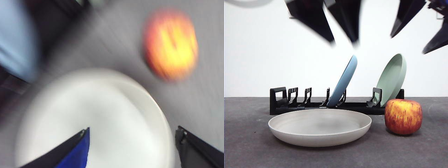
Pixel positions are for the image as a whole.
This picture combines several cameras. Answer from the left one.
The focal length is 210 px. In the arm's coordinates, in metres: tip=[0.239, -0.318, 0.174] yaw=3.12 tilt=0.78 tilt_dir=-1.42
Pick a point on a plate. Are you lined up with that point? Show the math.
Plate: pixel (97, 132)
Spot straight below the gripper: (154, 158)
Error right in the picture ≈ -0.079 m
Error up in the picture ≈ 0.037 m
Picture right, in the arm's axes = (cos(yaw), sin(yaw)) = (cos(3.12), sin(3.12)) = (-1.000, 0.022)
Picture up, in the arm's axes = (-sin(yaw), cos(yaw)) = (-0.022, -1.000)
Move = error right * picture right + error up * picture up = -0.079 * (-1.000, 0.022) + 0.037 * (-0.022, -1.000) = (0.078, -0.039) m
Goal = tip + move = (0.239, -0.318) + (0.078, -0.039) = (0.317, -0.357) m
Distance to move = sqrt(0.078^2 + (-0.039)^2) = 0.087 m
Lined up (within 0.02 m)? 0.087 >= 0.02, so no
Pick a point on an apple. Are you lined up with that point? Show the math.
Apple: pixel (170, 44)
Spot straight below the gripper: (154, 158)
Error right in the picture ≈ 0.034 m
Error up in the picture ≈ 0.151 m
Picture right, in the arm's axes = (cos(yaw), sin(yaw)) = (cos(3.12), sin(3.12)) = (-1.000, 0.022)
Picture up, in the arm's axes = (-sin(yaw), cos(yaw)) = (-0.022, -1.000)
Move = error right * picture right + error up * picture up = 0.034 * (-1.000, 0.022) + 0.151 * (-0.022, -1.000) = (-0.037, -0.150) m
Goal = tip + move = (0.239, -0.318) + (-0.037, -0.150) = (0.202, -0.468) m
Distance to move = sqrt((-0.037)^2 + (-0.150)^2) = 0.154 m
Lined up (within 0.02 m)? 0.154 >= 0.02, so no
